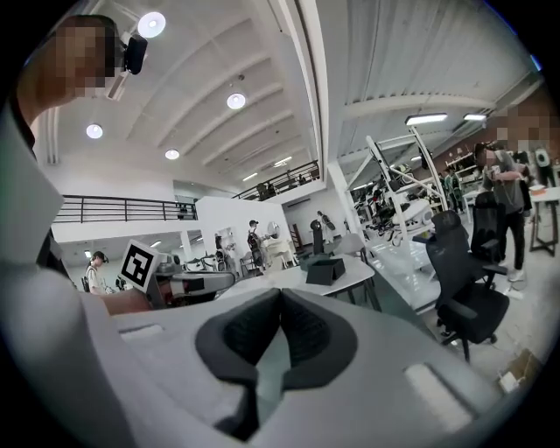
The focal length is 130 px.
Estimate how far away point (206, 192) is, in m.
7.408
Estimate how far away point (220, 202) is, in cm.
531.3
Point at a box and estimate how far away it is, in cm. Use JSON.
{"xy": [325, 270], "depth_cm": 78.2}
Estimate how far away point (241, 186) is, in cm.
999.4
